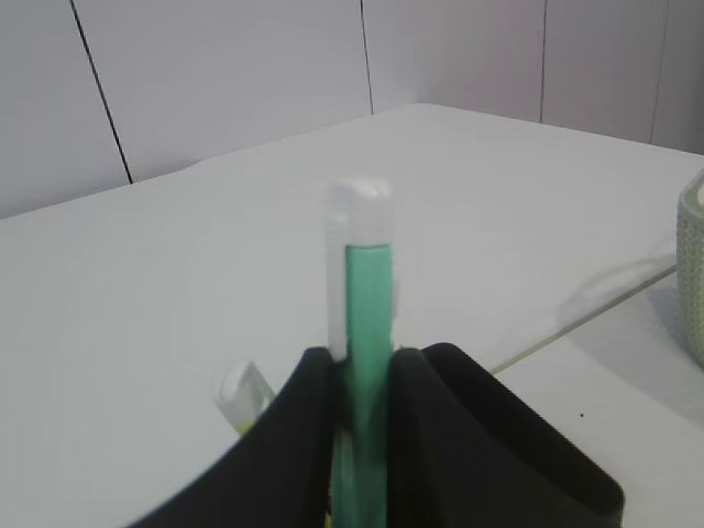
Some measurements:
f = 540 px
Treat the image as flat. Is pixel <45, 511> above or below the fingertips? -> below
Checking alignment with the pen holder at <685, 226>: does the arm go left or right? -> right
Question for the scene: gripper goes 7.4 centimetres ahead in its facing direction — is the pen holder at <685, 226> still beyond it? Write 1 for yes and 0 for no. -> 1
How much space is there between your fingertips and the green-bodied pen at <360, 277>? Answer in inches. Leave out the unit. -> 1.1
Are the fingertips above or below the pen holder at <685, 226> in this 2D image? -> below
